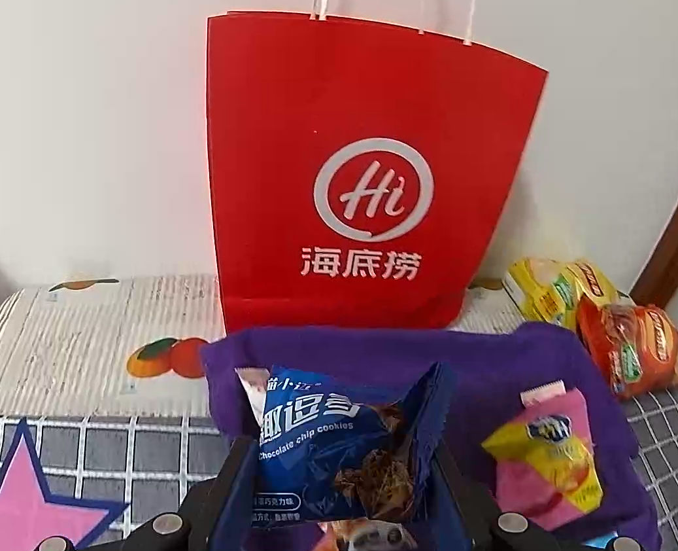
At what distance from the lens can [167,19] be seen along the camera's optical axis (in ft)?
0.875

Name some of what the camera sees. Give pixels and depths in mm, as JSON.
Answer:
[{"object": "blue cookie pack", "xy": [333, 446], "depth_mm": 97}, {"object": "purple towel", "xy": [587, 370], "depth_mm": 330}]

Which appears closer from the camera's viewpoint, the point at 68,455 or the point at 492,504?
the point at 492,504

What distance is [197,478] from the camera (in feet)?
0.795

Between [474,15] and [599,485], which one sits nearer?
[599,485]

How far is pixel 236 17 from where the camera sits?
0.623 feet

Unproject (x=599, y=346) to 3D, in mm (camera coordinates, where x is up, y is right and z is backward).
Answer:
(-63, 272, -350)

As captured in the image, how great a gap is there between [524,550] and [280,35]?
24.8cm

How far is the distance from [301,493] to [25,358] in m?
0.356

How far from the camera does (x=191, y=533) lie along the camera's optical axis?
64 millimetres

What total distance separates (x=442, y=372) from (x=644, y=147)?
1.799 ft

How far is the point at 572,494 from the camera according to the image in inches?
9.31

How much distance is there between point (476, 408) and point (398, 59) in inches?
10.98

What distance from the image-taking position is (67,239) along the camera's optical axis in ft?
1.192

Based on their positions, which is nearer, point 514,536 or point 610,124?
point 514,536

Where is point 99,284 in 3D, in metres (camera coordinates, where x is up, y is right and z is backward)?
(-0.001, -0.262, -0.388)

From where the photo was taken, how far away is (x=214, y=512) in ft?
0.231

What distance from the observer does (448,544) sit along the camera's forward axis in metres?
0.071
